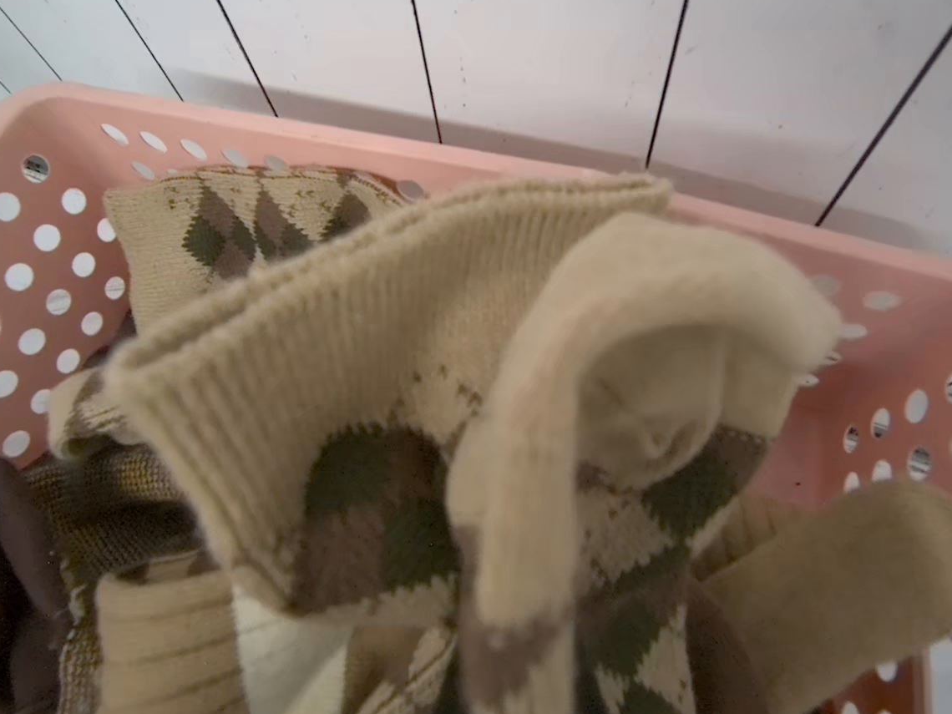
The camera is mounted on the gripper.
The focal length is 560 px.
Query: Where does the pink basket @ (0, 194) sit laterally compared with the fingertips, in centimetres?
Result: It comes to 17 centimetres left.
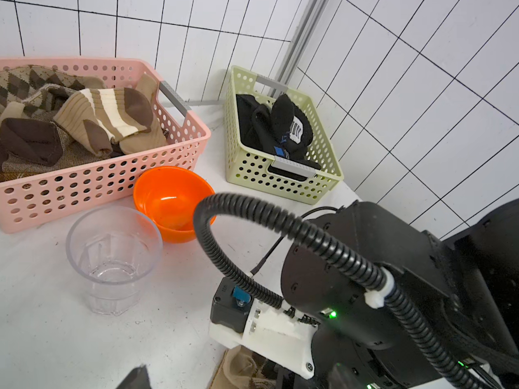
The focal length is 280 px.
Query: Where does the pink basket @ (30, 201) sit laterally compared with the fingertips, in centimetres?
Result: It comes to 22 centimetres left.
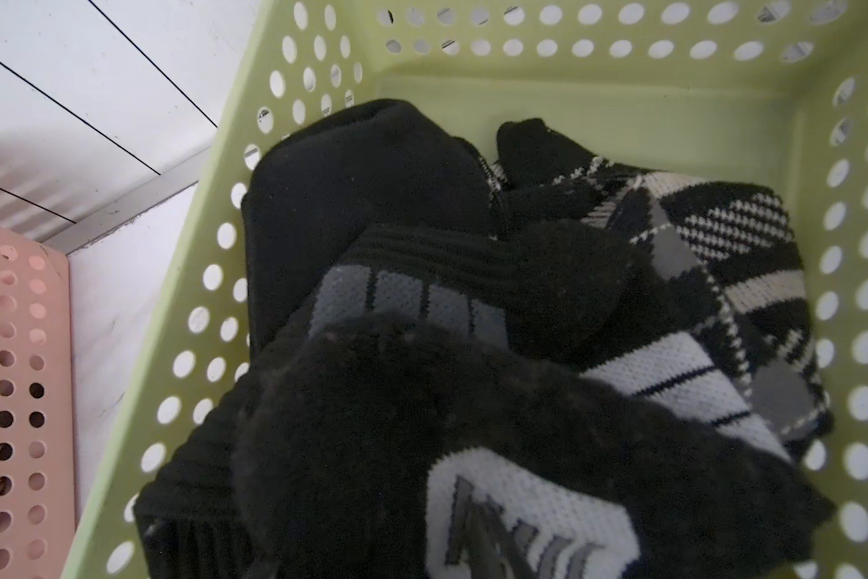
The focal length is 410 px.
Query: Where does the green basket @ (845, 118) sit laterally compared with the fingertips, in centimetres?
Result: It comes to 16 centimetres right.
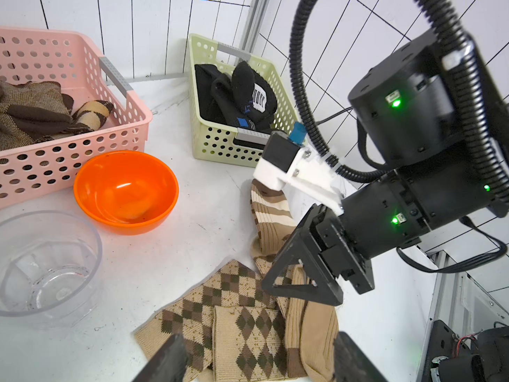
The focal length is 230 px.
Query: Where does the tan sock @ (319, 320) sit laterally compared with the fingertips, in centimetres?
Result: It comes to 9 centimetres right.
